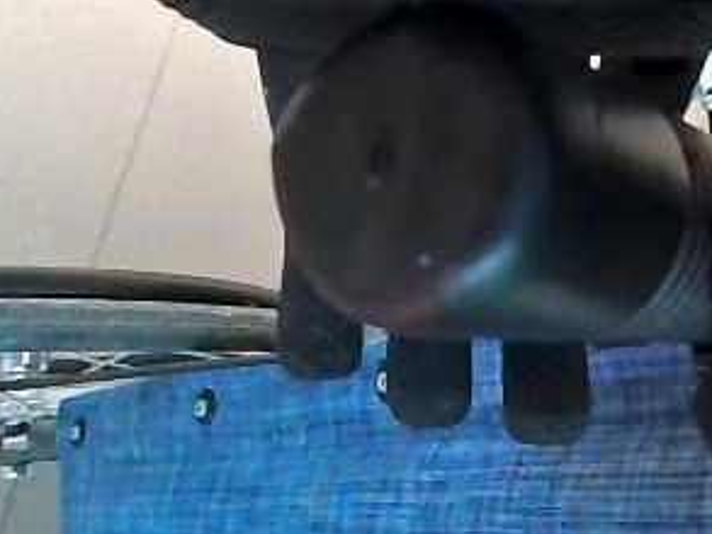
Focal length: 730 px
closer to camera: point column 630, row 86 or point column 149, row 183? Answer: Point column 630, row 86.
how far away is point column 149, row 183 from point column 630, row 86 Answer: Roughly 0.732 metres.
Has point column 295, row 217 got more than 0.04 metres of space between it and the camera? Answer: Yes.
